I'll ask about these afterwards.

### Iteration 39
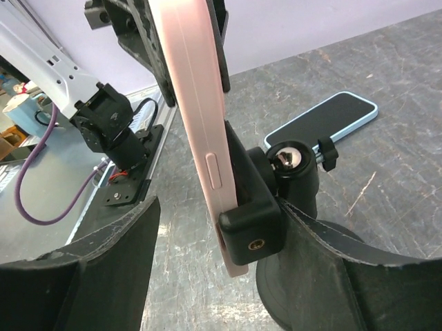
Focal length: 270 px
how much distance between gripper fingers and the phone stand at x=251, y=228 0.048 meters

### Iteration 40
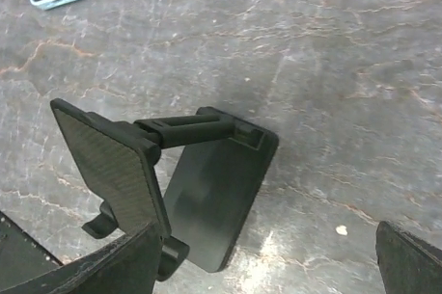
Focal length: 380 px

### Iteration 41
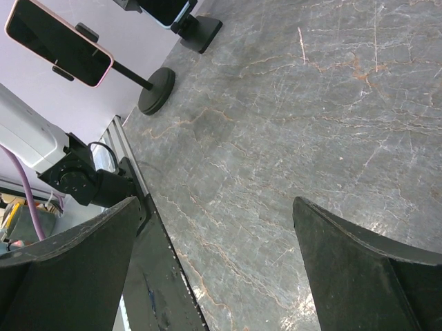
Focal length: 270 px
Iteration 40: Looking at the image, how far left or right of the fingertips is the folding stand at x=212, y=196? Left 0.043 meters
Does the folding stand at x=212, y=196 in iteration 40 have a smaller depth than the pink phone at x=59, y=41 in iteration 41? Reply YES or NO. YES
